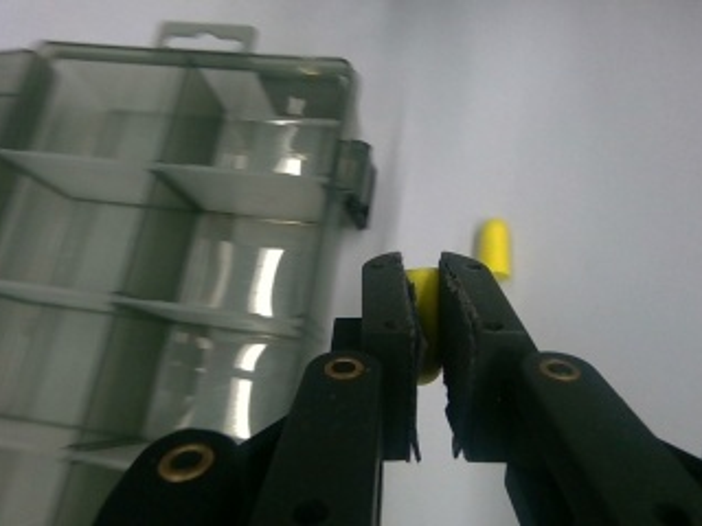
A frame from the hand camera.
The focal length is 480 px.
How far into the scene is the spot at pixel (635, 399), counting from the camera?
A) 34.4 cm B) 70.1 cm C) 16.8 cm
C
Okay, the spot at pixel (286, 141) versus the spot at pixel (589, 316): which one's closer to the camera?
A) the spot at pixel (589, 316) B) the spot at pixel (286, 141)
A
the depth at the spot at pixel (369, 193)?
A) 18.5 cm B) 31.5 cm
A
So how far away from us is the spot at pixel (589, 441) in this picture?
A) 5.1 cm B) 38.2 cm C) 9.9 cm D) 19.5 cm
A
What depth would a depth sensor at the camera report for the spot at pixel (582, 161)?
A) 19.6 cm B) 40.8 cm
A
Find the depth of the spot at pixel (156, 189).
A) 36.0 cm B) 17.4 cm
B
The spot at pixel (156, 189) and the spot at pixel (369, 193): distance?
A) 7.7 cm B) 13.6 cm
A
